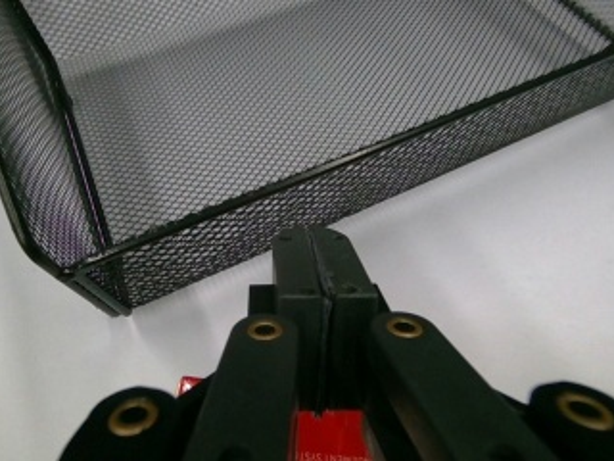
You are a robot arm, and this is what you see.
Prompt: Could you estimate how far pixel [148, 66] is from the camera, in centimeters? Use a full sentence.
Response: Pixel [148, 66] has a depth from the camera of 24.3 centimeters.

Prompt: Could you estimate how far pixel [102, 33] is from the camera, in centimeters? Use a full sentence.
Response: Pixel [102, 33] has a depth from the camera of 25.7 centimeters.

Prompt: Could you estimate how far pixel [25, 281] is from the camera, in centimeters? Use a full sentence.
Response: Pixel [25, 281] has a depth from the camera of 17.8 centimeters.

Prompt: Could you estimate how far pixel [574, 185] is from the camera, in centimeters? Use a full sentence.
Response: Pixel [574, 185] has a depth from the camera of 21.1 centimeters.

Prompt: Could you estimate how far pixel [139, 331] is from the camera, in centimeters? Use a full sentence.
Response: Pixel [139, 331] has a depth from the camera of 17.0 centimeters.

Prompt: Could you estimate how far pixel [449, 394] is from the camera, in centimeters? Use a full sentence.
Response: Pixel [449, 394] has a depth from the camera of 5.6 centimeters.

